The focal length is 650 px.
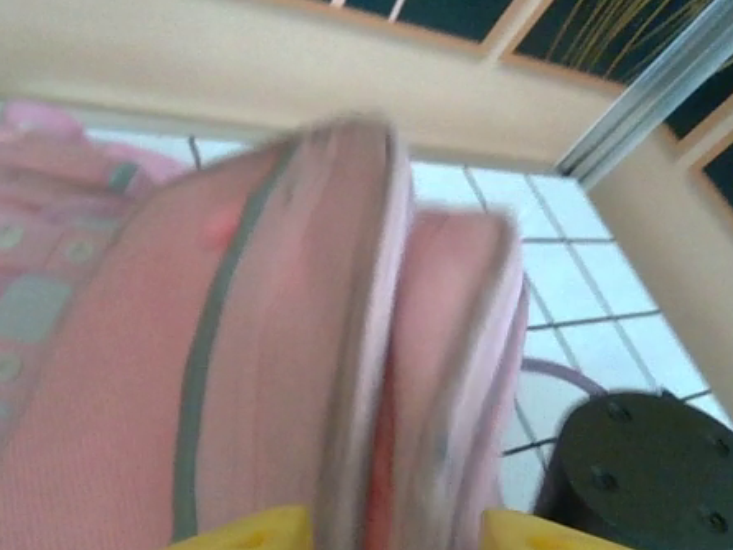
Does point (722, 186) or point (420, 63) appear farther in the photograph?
point (722, 186)

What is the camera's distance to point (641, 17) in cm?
66.7

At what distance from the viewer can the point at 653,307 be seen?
723mm

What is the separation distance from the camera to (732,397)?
0.70 m

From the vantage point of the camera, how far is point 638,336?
669 millimetres

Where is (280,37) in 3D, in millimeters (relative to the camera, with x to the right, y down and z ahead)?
(-66, -185, 517)

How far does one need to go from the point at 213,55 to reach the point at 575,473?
43.9 centimetres

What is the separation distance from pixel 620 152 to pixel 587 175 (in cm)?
4.9

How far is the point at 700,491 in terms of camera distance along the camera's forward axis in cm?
16.4

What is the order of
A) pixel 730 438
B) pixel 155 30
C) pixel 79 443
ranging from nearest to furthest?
1. pixel 730 438
2. pixel 79 443
3. pixel 155 30

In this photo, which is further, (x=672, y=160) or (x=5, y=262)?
(x=672, y=160)

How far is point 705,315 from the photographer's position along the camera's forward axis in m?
0.73

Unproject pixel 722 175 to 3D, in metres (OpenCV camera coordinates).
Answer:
(0.399, -0.112, 0.722)

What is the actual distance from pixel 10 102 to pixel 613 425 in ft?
1.38

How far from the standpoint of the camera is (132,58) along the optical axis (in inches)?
18.92

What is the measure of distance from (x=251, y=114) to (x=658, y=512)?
481 millimetres

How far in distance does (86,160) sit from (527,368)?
0.38m

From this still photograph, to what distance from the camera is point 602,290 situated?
2.253 feet

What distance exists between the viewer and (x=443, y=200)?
2.091 ft

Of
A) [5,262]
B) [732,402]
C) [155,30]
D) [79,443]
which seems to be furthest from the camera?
[732,402]

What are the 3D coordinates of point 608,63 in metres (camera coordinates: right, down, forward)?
(0.265, -0.231, 0.713)

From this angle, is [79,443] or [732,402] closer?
[79,443]

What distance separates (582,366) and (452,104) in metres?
0.29
